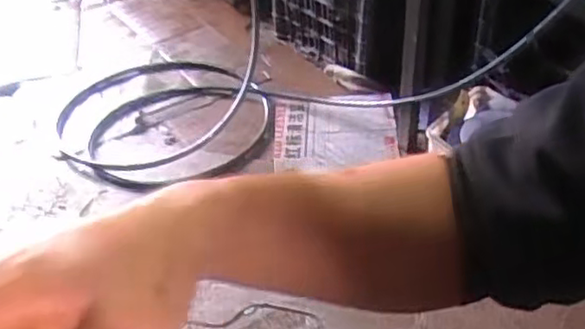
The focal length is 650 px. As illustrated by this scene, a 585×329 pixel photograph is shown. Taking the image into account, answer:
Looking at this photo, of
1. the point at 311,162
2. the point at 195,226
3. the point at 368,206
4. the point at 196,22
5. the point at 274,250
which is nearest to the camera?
the point at 195,226

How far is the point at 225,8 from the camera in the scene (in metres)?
1.544

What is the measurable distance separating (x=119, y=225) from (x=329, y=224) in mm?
127

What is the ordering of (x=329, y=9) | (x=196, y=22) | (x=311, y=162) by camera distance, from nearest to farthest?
(x=311, y=162)
(x=329, y=9)
(x=196, y=22)

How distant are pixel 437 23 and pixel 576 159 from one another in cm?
91.7

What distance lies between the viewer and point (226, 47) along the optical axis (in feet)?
4.591

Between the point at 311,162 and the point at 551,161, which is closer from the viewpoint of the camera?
the point at 551,161

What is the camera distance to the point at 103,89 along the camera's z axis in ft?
4.432

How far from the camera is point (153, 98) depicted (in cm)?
132.1

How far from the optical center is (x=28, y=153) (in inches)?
49.65

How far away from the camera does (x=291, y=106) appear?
125.9cm

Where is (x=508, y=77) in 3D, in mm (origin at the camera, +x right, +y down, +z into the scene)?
(388, -156, 1147)

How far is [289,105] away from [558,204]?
3.034ft

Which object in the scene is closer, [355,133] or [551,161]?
[551,161]

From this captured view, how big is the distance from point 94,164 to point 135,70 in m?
0.306

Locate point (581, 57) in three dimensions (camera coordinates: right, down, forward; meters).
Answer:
(0.518, -0.192, 1.136)

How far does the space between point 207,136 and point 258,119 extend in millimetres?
104

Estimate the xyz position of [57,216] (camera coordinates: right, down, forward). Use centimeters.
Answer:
(-38.5, 8.4, 110.9)

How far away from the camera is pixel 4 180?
1199 millimetres

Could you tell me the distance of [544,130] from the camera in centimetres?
35.6

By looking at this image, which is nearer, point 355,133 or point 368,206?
point 368,206

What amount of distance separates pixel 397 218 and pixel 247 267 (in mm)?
104

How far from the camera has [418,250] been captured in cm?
40.4
